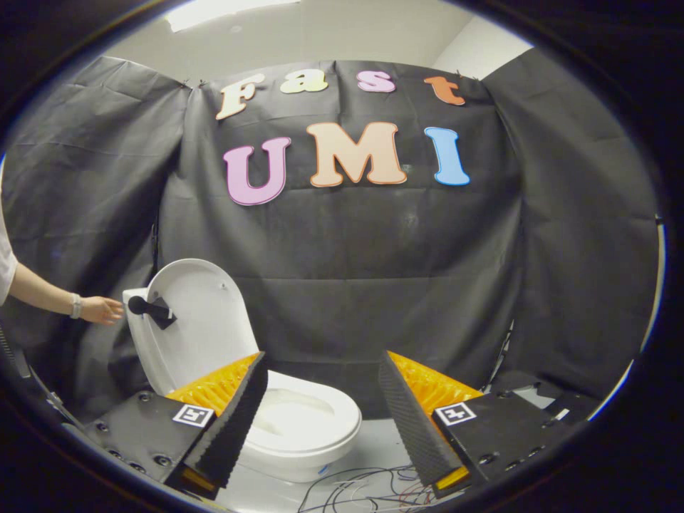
How far is it from the point at (388, 291) over to the point at (517, 232)? Answer in centimetres. Answer in JSON.
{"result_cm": 61}
How far is the point at (189, 220) to the point at (333, 337)? Answer in centimetres. Answer in JSON.
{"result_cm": 81}
What's the depth of the point at (435, 111) in this frame? Answer in centimetres. Answer in JSON.
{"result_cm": 75}
The point at (405, 163) is how far from the camera? Answer in centimetres. Answer in JSON.
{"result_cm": 77}
